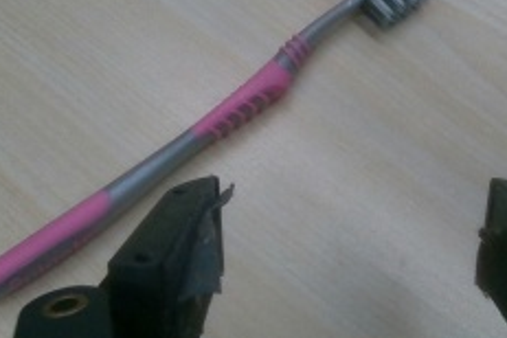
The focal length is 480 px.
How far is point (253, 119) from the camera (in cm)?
16.6
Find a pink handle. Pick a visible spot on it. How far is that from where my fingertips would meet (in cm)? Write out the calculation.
Where the fingertips would meet: pixel (346, 205), depth ≈ 11.2 cm
Pink handle: pixel (62, 238), depth ≈ 14.3 cm
Forward = object depth − fingertip depth = 14.3 − 11.2 = 3.1 cm
Right of the fingertips ≈ -8.3 cm
Down from the fingertips ≈ 1.2 cm
Distance = √(forward² + right² + down²) = √(3.1² + (-8.3)² + 1.2²) = 8.9 cm
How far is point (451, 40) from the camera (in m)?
0.18
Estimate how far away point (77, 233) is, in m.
0.14
